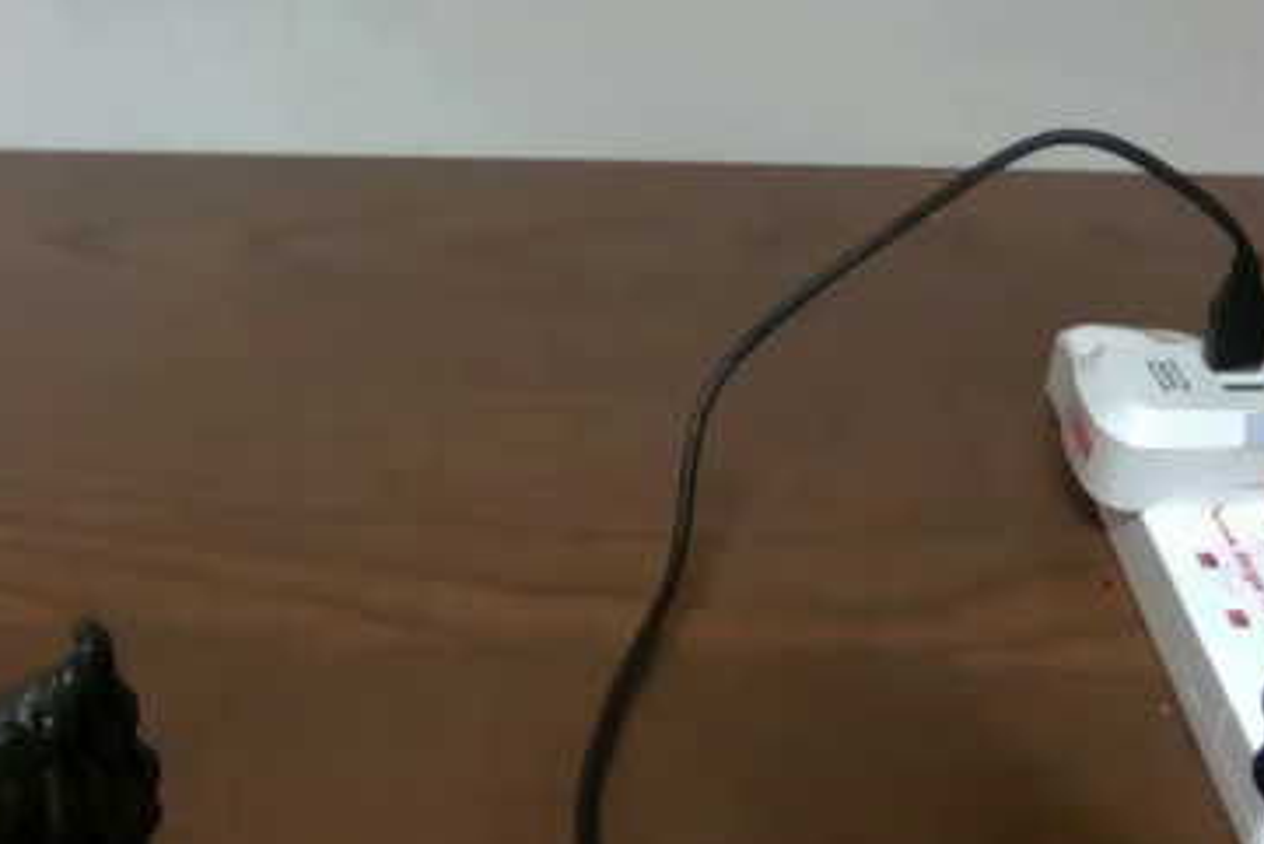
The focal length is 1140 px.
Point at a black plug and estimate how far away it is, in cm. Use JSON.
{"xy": [1237, 341], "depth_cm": 33.5}
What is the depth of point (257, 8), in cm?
58.5
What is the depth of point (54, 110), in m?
0.619
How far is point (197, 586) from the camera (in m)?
0.342
